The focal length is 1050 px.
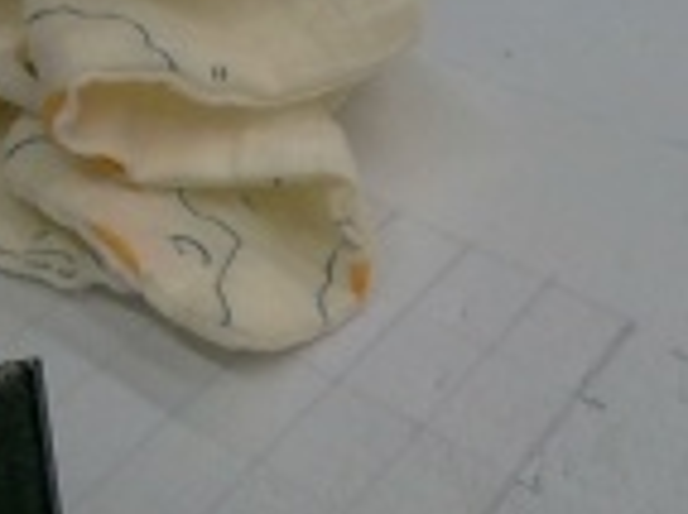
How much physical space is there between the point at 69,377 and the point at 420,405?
0.067 metres

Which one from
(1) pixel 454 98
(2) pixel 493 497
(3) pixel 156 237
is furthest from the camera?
(1) pixel 454 98

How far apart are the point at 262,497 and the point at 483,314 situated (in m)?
0.061

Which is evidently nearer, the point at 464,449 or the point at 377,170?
the point at 464,449

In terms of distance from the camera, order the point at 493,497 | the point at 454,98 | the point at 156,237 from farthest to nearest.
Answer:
the point at 454,98 → the point at 156,237 → the point at 493,497

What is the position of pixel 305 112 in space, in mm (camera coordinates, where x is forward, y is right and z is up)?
(224, -8, 30)

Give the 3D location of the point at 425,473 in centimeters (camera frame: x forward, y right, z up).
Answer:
(18.3, 1.5, -3.9)

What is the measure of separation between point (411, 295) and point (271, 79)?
0.052 metres

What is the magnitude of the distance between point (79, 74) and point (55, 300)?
47 mm

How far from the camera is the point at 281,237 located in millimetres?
219

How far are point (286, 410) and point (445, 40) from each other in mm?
135

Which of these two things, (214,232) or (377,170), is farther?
(377,170)

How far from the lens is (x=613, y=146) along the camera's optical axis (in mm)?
255

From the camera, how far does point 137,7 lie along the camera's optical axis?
0.218 m

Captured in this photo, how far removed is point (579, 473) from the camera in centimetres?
18.3

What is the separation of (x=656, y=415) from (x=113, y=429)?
3.97 inches

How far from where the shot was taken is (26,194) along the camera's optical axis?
0.220 metres

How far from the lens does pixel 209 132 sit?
0.217 metres

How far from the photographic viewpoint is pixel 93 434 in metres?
0.192

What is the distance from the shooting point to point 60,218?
0.213m

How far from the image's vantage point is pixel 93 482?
18.4 cm

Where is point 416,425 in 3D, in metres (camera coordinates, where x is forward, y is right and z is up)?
(0.192, 0.014, -0.031)
